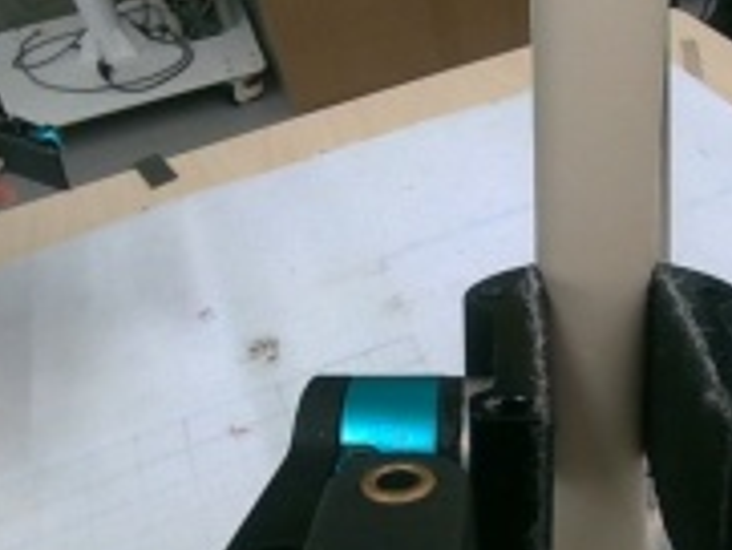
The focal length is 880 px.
<question>Please compute the straight-line distance between the spot at pixel (471,248) and the handle @ (600,131).</question>
<answer>41.0 cm</answer>
<question>In three-dimensional space, how far apart are the spot at pixel (580,495) and the spot at pixel (66,212)?</question>
<answer>59.4 cm</answer>
<question>How far would I have to move to get from the spot at pixel (90,18) to the spot at pixel (70,491) in a straight line?</question>
<answer>207.9 cm</answer>
